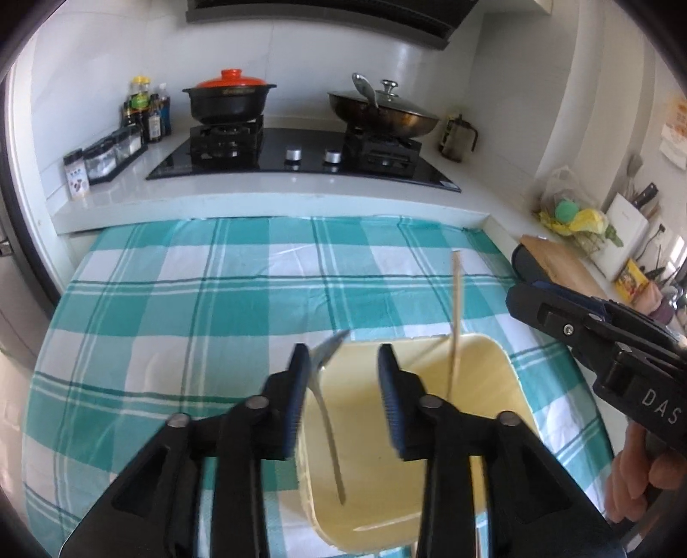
What depth would a depth sensor at the camera report for pixel [451, 277]? A rough figure will do. Reply in plain English.
Pixel [451, 277] sits about 17 in away.
Along the viewing direction, how far away is pixel [382, 432]? A rough figure will do. Reply in plain English.
9 in.
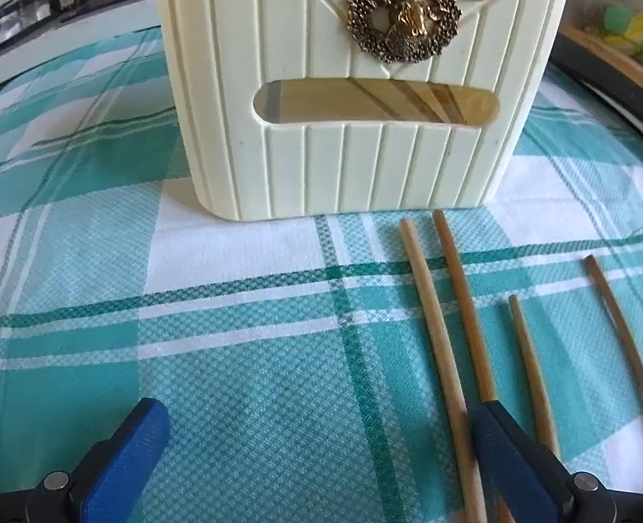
What depth would a depth sensor at the camera report for pixel [97, 429]? A rough figure will do. Reply in plain English.
Pixel [97, 429] sits about 4 in away.
Along the viewing direction, how far away is pixel [456, 449]? A rough figure will do. Reply in plain English.
4 in.
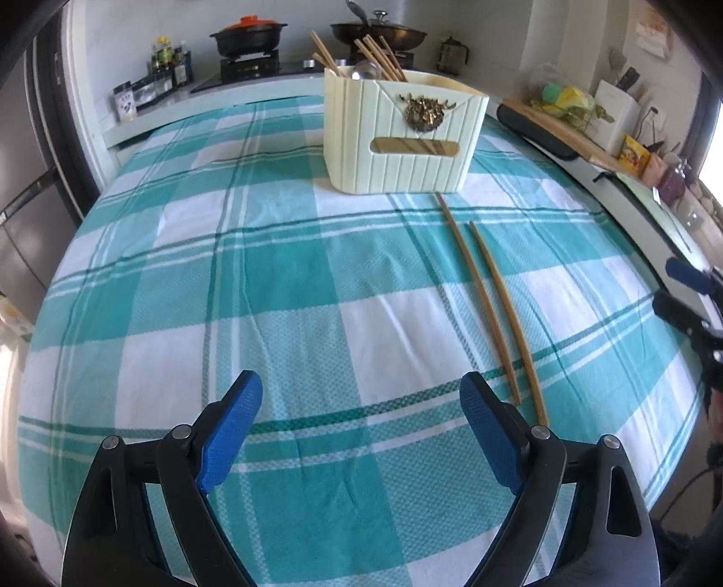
What depth would a depth sensor at the camera report for pixel [380, 167]? A rough figure will do. Reply in plain English.
Pixel [380, 167] sits about 10 in away.
Along the viewing direction, how far away is pixel [258, 434]? A rough figure will do. Reply in plain English.
5 in.
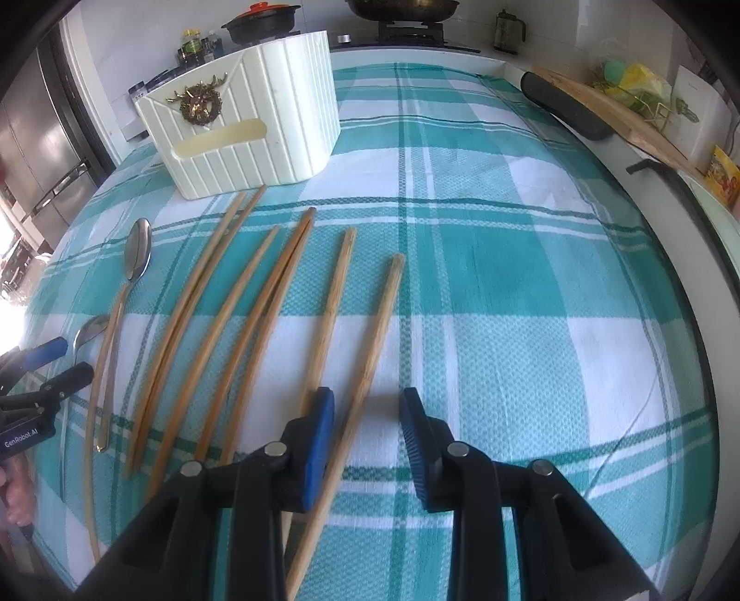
What depth would a depth sensor at the camera report for pixel [328, 483]? A rough figure will do. Reply in plain English.
Pixel [328, 483] sits about 4 in away.
Along the viewing direction, how far away is pixel [422, 289]? A rough figure will do. Reply in plain English.
6 in.
